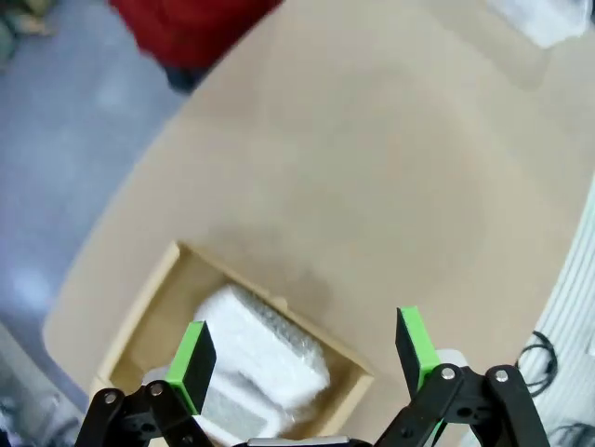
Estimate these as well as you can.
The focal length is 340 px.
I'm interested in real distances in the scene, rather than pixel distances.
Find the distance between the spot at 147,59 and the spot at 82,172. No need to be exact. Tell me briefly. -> Somewhere around 2 feet.
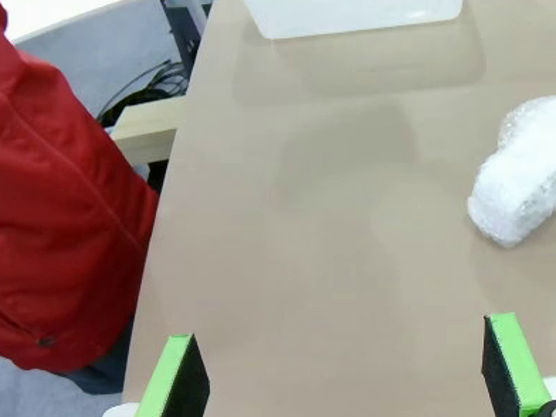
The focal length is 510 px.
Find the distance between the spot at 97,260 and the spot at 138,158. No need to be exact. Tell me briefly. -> Somewhere around 4 feet.
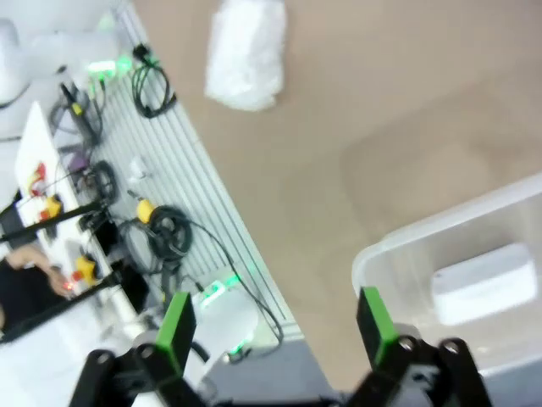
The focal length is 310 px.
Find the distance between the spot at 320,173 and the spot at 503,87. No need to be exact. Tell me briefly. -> Somewhere around 1 foot.
